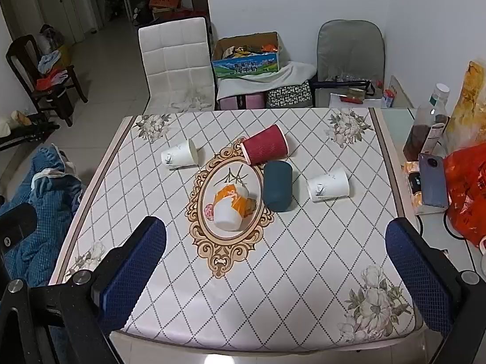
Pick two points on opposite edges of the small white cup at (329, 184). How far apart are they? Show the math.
Real span ≈ 9.2 cm
Opposite edges: (308, 189), (348, 181)
Span in the image = √((348 − 308)² + (189 − 181)²) = 41 px
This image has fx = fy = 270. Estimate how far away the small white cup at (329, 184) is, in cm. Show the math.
Distance = focal length × real span ÷ span in the image = 270 × 9.2 ÷ 41 = 60.6 cm
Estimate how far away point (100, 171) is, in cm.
70.6
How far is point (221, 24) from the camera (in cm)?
138.1
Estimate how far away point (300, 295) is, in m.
0.47
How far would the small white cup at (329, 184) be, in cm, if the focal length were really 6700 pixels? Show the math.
Distance = focal length × real span ÷ span in the image = 6700 × 9.2 ÷ 41 = 1503.4 cm
